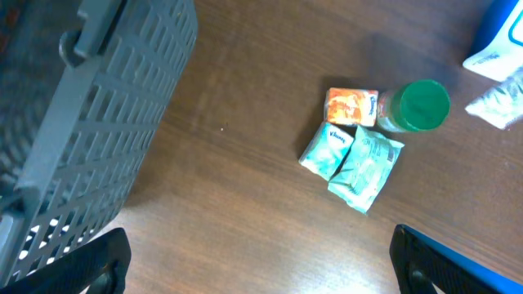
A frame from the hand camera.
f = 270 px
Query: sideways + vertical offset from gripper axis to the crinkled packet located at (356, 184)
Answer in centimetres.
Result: In the end effector's frame, pointing the fingers straight at the crinkled packet located at (356, 184) calls for a shift of 13.6 centimetres to the right and 14.5 centimetres down.
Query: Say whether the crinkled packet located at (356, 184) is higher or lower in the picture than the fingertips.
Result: In the picture, the crinkled packet located at (356, 184) appears higher than the fingertips.
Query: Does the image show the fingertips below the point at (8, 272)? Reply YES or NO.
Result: NO.
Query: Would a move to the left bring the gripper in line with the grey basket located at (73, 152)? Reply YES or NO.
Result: YES
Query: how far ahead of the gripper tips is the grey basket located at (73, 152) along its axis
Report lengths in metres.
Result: 0.100 metres ahead.
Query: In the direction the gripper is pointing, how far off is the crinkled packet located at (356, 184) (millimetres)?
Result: The crinkled packet located at (356, 184) is 251 millimetres ahead.
